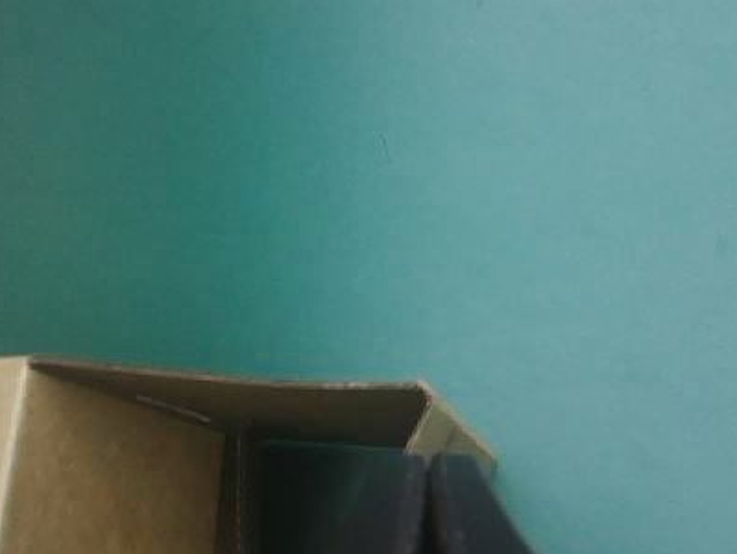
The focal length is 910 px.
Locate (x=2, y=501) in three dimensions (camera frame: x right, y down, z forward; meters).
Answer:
(-0.109, 0.067, 0.280)

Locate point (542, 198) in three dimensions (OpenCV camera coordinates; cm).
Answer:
(8.1, -3.7, 42.1)

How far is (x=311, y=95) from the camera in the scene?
0.46 meters

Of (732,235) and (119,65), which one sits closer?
(732,235)

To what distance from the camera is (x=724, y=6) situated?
431 millimetres

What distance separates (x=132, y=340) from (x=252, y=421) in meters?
0.11

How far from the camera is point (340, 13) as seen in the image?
47.6cm

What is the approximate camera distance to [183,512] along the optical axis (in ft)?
1.25

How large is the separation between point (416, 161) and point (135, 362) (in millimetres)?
165

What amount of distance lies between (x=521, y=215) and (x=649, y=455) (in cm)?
12.2

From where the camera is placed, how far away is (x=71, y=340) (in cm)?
45.1

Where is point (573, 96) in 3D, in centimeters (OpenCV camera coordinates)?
(9.8, -8.6, 43.3)

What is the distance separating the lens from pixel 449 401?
40.1 centimetres

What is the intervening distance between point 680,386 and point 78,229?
0.30 metres

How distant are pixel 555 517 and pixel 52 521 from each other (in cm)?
19.4

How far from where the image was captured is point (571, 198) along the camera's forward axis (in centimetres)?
41.8

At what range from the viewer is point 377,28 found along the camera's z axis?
1.537 feet

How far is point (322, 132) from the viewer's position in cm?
45.6

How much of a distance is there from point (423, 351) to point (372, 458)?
53 millimetres
